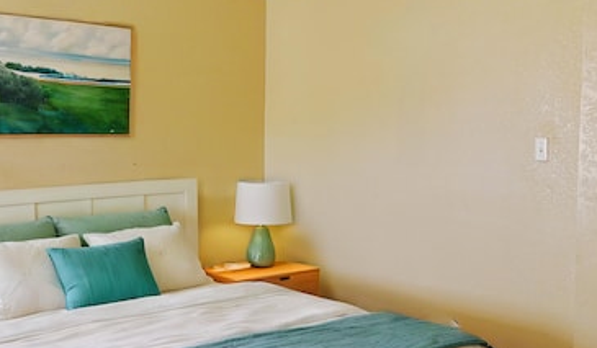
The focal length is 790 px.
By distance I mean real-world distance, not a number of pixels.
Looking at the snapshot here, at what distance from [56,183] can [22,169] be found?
0.22m

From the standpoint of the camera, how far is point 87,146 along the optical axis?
4431 mm

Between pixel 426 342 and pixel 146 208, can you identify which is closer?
pixel 426 342

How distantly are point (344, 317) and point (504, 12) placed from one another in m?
1.67

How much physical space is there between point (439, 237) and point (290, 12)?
178 centimetres

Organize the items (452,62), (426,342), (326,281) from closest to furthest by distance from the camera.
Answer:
(426,342)
(452,62)
(326,281)

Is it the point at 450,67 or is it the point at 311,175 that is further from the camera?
the point at 311,175

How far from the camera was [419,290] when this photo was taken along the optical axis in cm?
442

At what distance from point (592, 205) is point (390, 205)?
1.22m

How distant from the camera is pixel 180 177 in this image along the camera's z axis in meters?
4.89

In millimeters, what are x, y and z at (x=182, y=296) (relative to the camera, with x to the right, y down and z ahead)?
(-560, 591, 3792)

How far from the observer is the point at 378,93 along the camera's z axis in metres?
4.55

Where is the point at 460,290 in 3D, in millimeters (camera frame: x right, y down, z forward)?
(846, 609, 4217)

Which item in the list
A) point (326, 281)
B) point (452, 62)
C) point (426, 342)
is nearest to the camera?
point (426, 342)

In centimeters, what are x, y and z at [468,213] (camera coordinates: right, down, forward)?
(87, 20, 414)

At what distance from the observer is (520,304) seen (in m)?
3.94

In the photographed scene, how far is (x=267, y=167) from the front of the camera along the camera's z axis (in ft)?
17.5

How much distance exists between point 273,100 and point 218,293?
1.73 metres

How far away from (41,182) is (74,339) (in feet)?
4.63

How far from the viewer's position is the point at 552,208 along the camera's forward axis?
3788mm

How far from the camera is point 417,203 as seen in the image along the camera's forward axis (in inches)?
173

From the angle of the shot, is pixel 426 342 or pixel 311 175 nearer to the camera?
pixel 426 342

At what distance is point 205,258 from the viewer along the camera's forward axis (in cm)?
506
